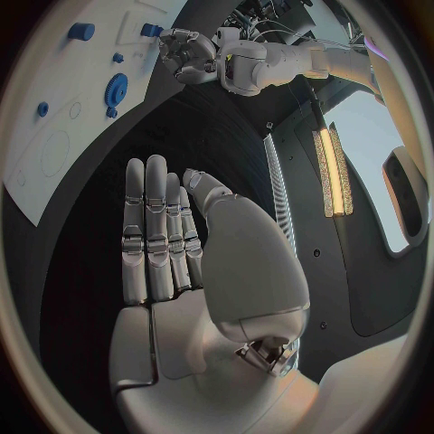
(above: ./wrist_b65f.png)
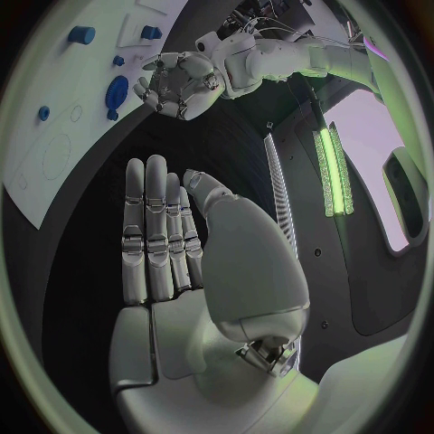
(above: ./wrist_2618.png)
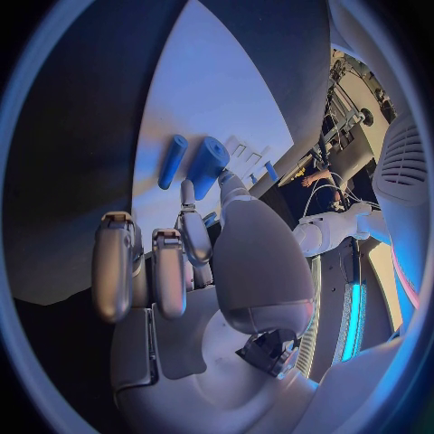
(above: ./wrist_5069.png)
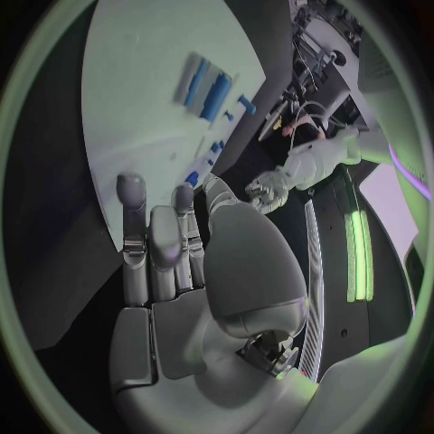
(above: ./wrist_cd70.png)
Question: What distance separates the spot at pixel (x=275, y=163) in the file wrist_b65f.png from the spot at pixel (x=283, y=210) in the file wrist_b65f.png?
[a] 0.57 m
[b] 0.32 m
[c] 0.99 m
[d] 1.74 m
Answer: c

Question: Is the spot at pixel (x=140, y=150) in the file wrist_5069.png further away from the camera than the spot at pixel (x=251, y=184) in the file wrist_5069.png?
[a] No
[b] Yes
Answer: a

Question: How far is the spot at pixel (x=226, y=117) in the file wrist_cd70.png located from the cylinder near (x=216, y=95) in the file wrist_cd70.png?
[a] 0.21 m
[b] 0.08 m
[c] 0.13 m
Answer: c

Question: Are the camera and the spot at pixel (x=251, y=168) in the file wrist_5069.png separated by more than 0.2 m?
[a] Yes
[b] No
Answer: a

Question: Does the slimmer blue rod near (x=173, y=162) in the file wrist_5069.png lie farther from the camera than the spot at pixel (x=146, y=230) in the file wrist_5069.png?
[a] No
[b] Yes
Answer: a

